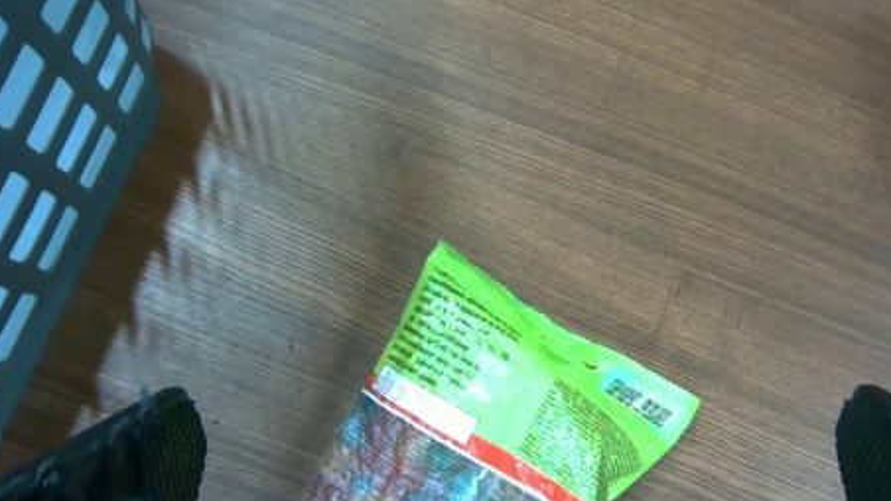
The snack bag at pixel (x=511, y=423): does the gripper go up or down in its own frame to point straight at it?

down

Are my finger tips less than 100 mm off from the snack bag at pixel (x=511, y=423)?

nope

